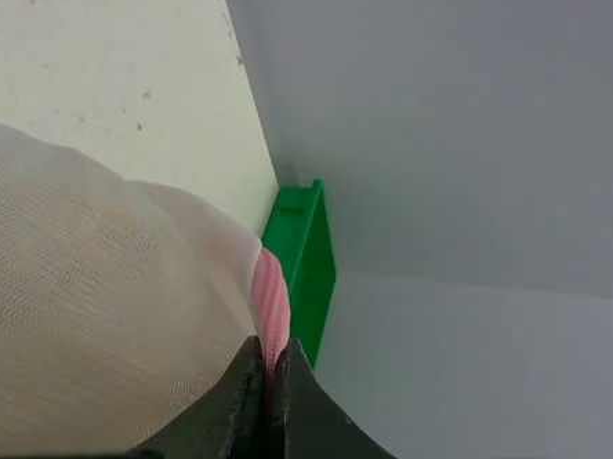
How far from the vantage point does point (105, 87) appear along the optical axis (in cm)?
38.3

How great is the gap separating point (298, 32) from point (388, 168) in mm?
231

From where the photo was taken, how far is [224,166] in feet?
1.954

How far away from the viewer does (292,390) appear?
104mm

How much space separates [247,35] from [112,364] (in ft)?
1.608

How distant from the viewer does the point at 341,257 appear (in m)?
0.962

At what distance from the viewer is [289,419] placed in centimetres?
8.9

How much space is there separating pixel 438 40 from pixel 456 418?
556mm

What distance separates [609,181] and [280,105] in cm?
43.3

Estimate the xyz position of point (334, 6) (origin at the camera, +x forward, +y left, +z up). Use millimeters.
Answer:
(581, -30, 235)

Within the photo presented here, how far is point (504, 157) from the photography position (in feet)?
2.274

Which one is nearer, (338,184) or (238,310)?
(238,310)

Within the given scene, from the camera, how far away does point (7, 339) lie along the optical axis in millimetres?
201

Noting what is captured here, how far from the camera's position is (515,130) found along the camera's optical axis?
655 millimetres

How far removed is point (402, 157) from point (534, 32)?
232 millimetres

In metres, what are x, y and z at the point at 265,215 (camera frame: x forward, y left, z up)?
(0.750, 0.056, 0.018)

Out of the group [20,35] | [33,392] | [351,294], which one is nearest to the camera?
[33,392]

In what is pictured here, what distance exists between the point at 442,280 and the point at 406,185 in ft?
0.821

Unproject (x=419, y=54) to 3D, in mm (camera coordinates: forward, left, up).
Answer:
(604, -124, 192)

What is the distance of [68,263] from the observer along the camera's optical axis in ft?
0.723

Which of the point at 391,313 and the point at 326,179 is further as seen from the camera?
the point at 391,313

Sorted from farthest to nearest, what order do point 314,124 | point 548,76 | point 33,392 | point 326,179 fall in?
point 326,179, point 314,124, point 548,76, point 33,392

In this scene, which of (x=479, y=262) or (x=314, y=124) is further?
(x=479, y=262)
